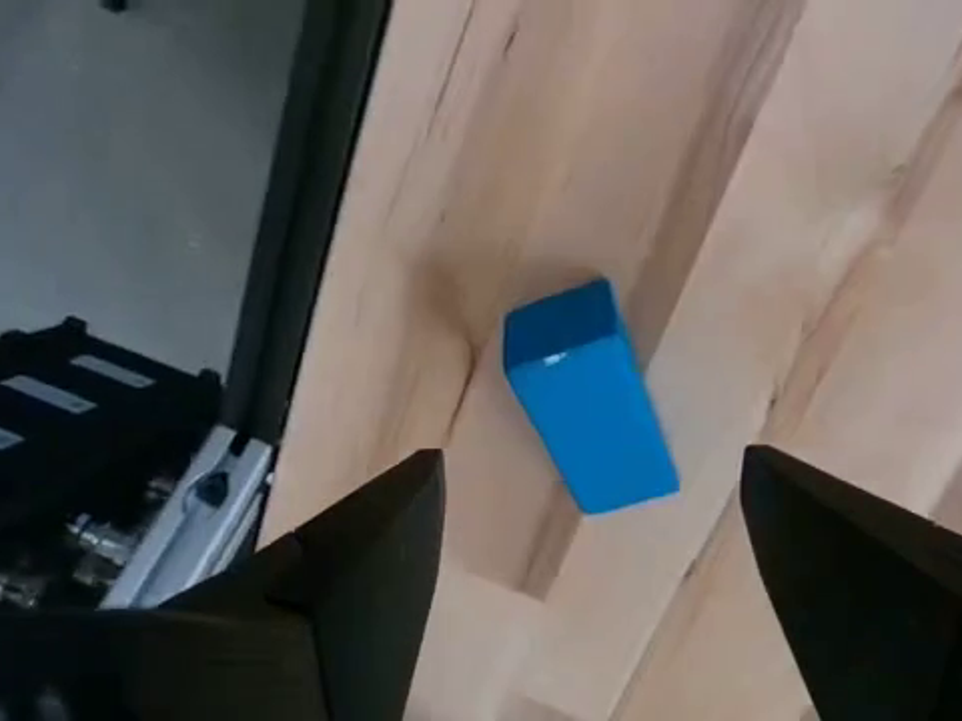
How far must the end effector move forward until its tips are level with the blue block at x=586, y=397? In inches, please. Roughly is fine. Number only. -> 2
